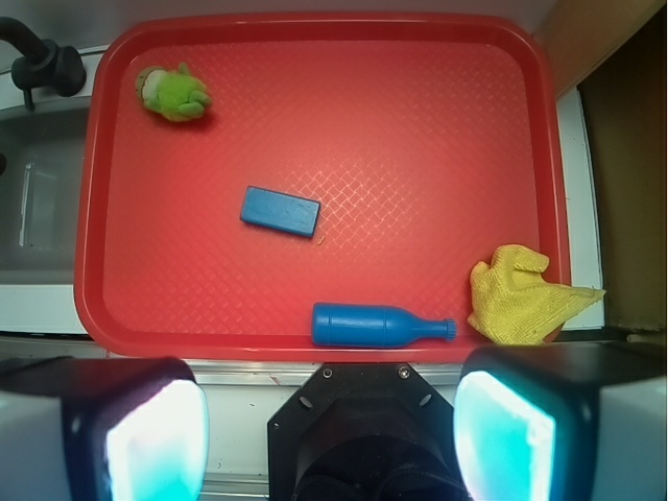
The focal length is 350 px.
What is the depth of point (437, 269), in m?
0.319
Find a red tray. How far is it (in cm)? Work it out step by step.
Pixel: (418, 125)
Edge pixels: (81, 188), (563, 188)
Size in the image = 563 - 81 = 482 px
Actual size ~ 45.2 cm
Depth = focal length * actual size / size in the image = 350 * 45.2 / 482 = 32.8 cm
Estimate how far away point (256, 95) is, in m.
0.338
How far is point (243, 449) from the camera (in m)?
0.314
